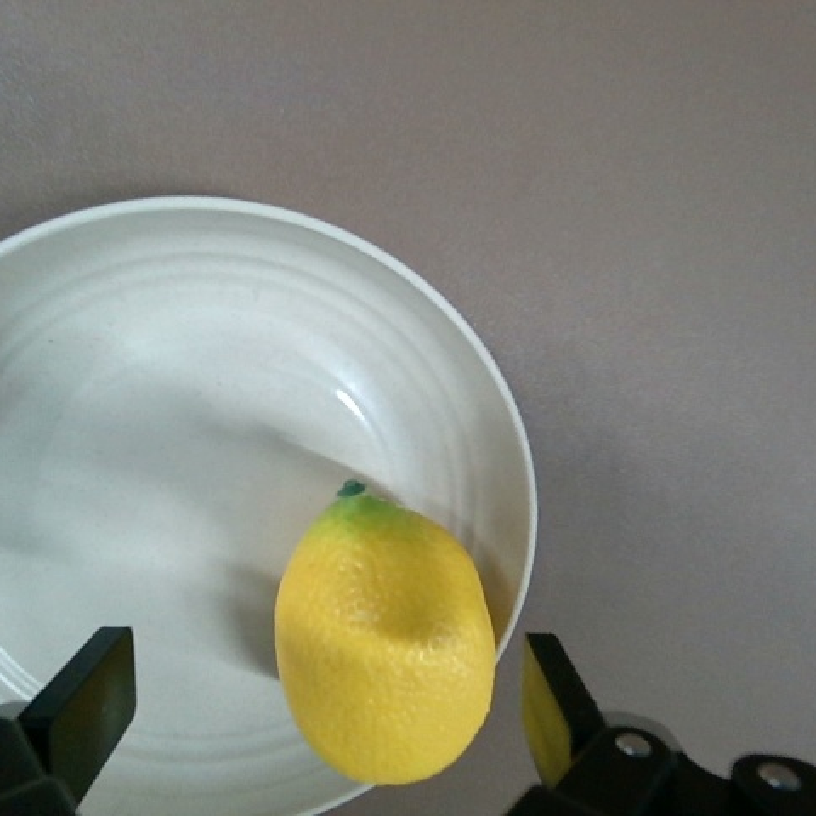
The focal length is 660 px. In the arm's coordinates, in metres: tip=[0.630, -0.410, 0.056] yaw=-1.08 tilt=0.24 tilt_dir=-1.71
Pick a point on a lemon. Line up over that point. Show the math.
Lemon: pixel (385, 638)
Where the gripper would land: (328, 661)
Offset right in the picture ≈ 0.014 m
Offset up in the picture ≈ 0.006 m
Picture right, in the arm's axes = (cos(yaw), sin(yaw)) = (cos(-1.08), sin(-1.08)) = (0.471, -0.882)
Picture up, in the arm's axes = (-sin(yaw), cos(yaw)) = (0.882, 0.471)
Move = offset right × picture right + offset up × picture up = 0.014 × (0.471, -0.882) + 0.006 × (0.882, 0.471) = (0.012, -0.010) m
New position = tip + move = (0.630, -0.410) + (0.012, -0.010) = (0.642, -0.420) m
Length of the move = √(0.012² + (-0.010)²) = 0.016 m
Lined up before the move (within 0.02 m)? 0.016 < 0.02, so yes
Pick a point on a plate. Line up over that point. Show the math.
Plate: pixel (77, 425)
Where the gripper would land: (328, 661)
Offset right in the picture ≈ -0.064 m
Offset up in the picture ≈ 0.054 m
Picture right, in the arm's axes = (cos(yaw), sin(yaw)) = (cos(-1.08), sin(-1.08)) = (0.471, -0.882)
Picture up, in the arm's axes = (-sin(yaw), cos(yaw)) = (0.882, 0.471)
Move = offset right × picture right + offset up × picture up = -0.064 × (0.471, -0.882) + 0.054 × (0.882, 0.471) = (0.017, 0.082) m
New position = tip + move = (0.630, -0.410) + (0.017, 0.082) = (0.647, -0.328) m
Length of the move = √(0.017² + 0.082²) = 0.084 m
Lined up before the move (within 0.02 m)? 0.084 ≥ 0.02, so no
